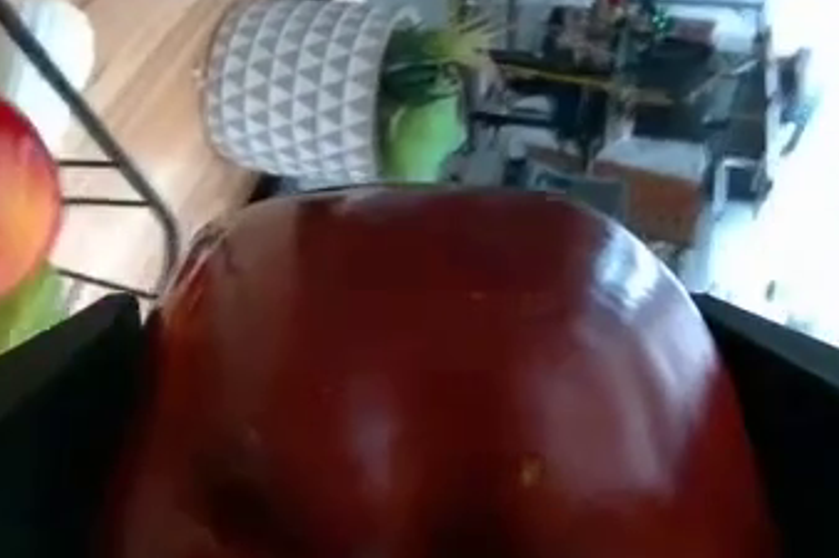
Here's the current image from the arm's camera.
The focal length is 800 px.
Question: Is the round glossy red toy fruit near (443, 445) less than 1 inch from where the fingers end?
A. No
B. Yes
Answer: A.

